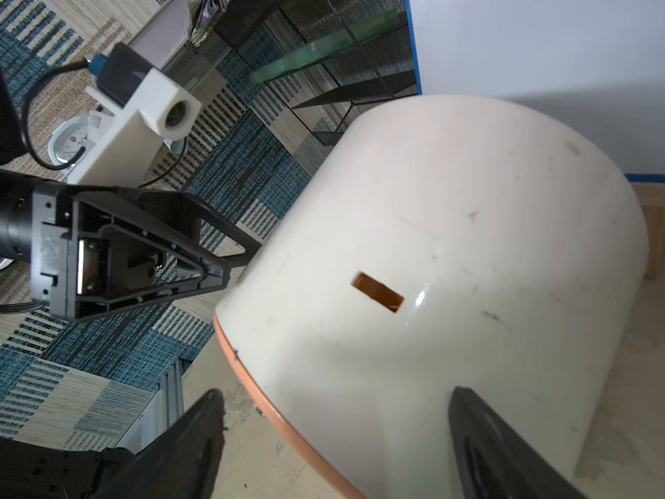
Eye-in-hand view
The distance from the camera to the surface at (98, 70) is 18.0 centimeters.
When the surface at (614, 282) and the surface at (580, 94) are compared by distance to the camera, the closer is the surface at (614, 282).
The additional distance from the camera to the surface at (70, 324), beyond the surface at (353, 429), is 52.4 centimeters.
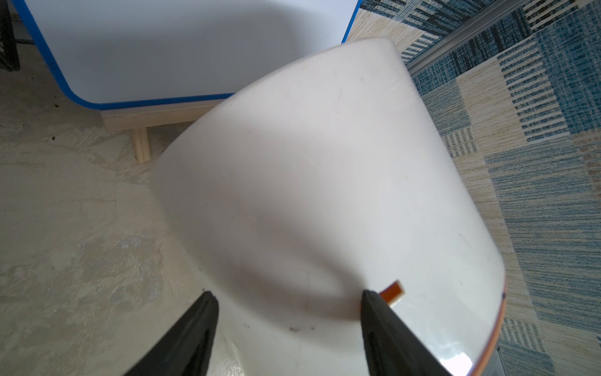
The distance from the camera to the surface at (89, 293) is 21.3 centimeters.
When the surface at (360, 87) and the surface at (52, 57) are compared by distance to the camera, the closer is the surface at (360, 87).
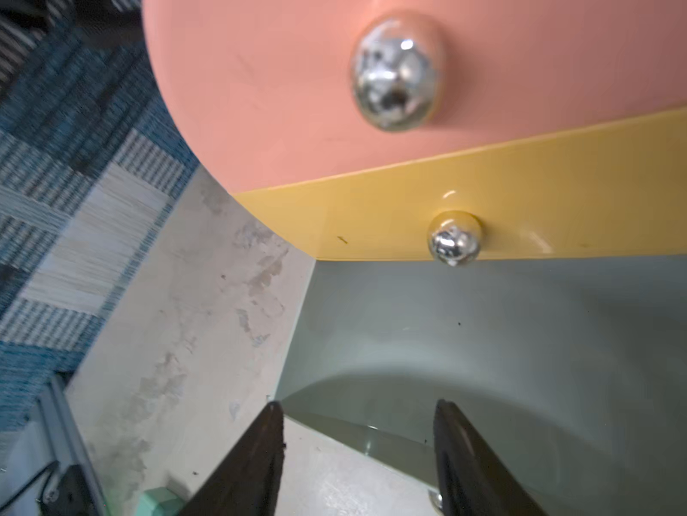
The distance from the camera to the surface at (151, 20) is 7.6 centimeters.
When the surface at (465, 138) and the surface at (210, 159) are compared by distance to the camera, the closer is the surface at (465, 138).
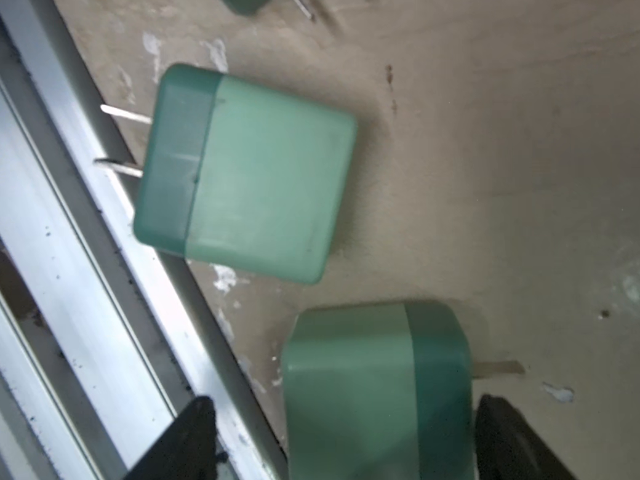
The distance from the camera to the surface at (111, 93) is 11.9 centimeters.
